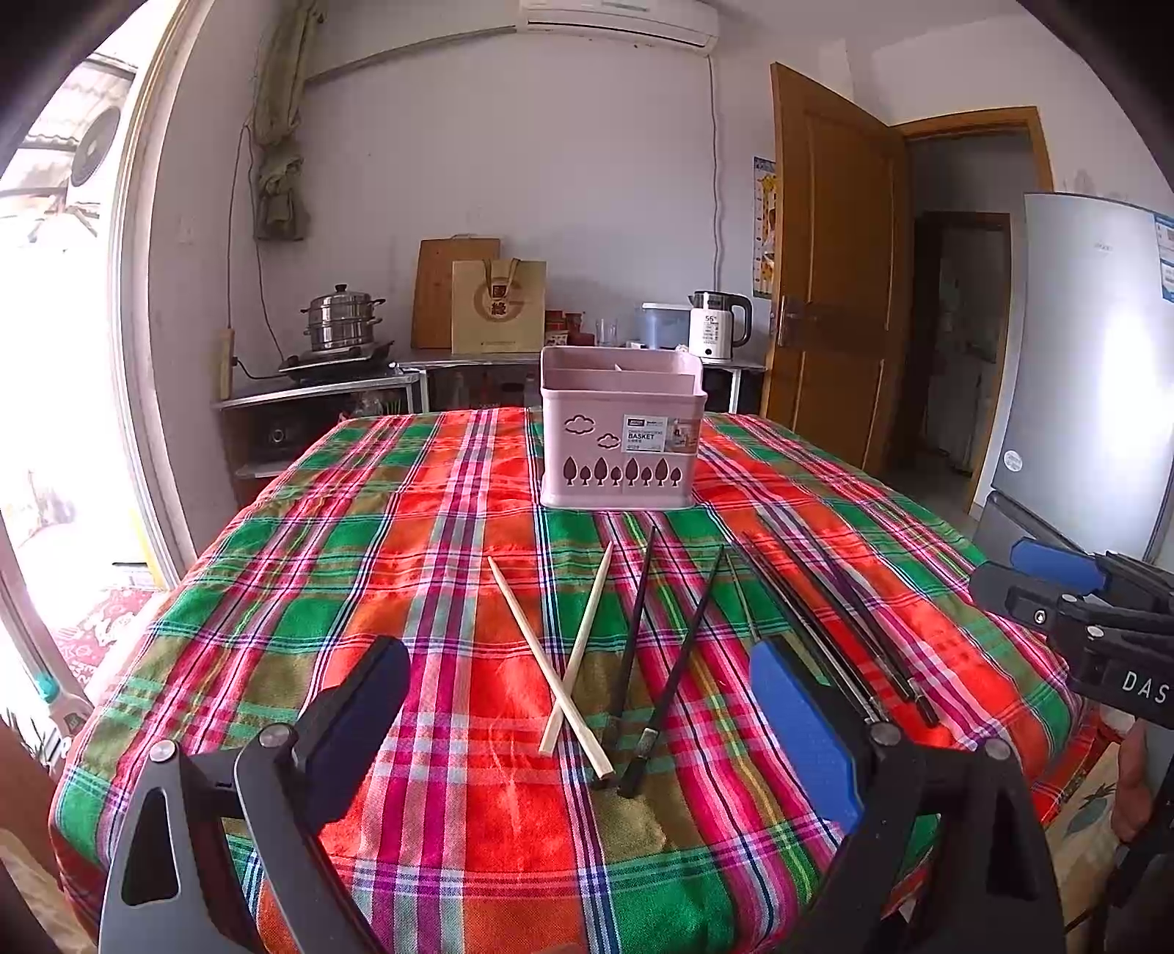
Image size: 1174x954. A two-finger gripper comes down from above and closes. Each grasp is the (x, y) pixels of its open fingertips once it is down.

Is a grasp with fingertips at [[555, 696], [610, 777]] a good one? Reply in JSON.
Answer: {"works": false, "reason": "finger_hits_object"}

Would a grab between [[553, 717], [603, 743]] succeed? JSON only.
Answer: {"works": false, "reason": "slips"}

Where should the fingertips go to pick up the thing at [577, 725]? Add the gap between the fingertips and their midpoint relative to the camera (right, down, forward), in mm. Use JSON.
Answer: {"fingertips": [[544, 724], [594, 707]], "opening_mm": 26, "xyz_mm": [-6, 99, 205]}

